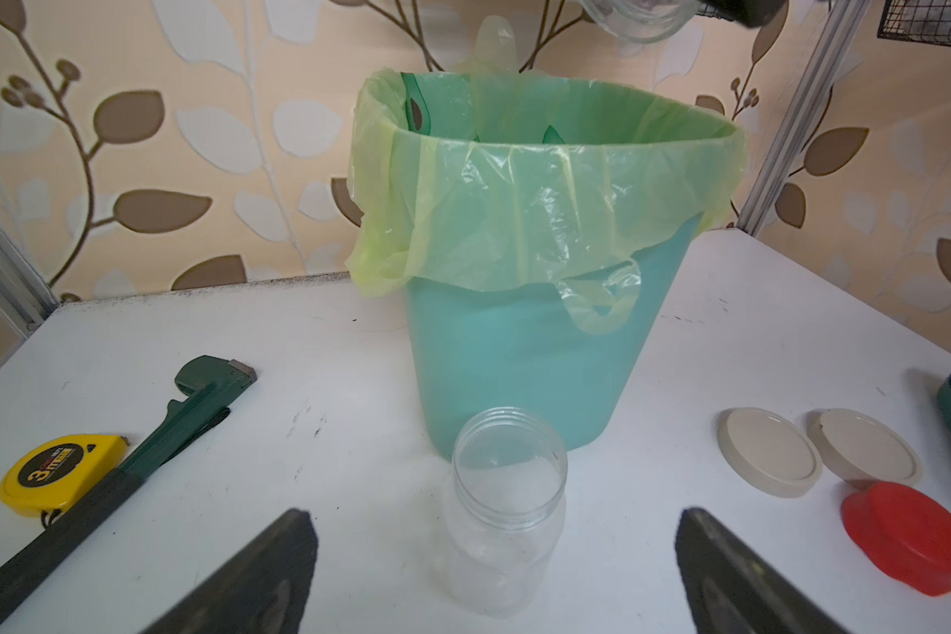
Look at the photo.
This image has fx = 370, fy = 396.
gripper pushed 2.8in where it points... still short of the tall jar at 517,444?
yep
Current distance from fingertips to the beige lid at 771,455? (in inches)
14.0in
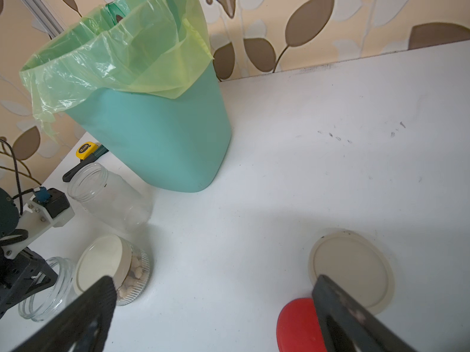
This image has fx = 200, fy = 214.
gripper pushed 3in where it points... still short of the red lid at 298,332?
nope
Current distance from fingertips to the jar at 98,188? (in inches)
10.7in
